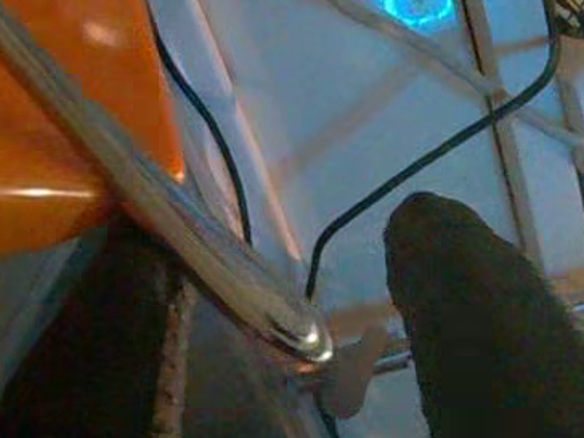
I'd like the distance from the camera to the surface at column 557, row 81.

41.3 centimetres from the camera.

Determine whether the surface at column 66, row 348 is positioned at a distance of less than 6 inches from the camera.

Yes

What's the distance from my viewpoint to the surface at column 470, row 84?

Its depth is about 41.7 centimetres.

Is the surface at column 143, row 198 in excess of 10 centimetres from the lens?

No

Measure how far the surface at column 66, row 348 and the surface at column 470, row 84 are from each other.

They're about 39.1 centimetres apart.

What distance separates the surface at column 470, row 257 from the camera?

Approximately 8.1 centimetres.

